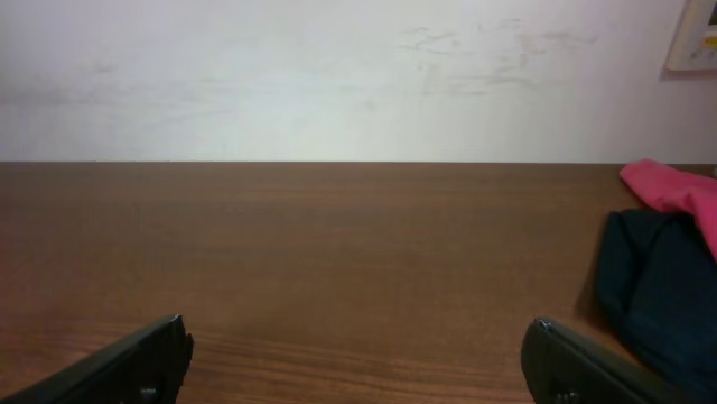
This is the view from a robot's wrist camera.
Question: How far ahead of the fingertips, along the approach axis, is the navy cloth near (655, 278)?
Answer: 0.181 m ahead.

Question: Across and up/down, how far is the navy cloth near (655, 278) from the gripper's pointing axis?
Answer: Move 0.254 m to the right and 0.116 m down.

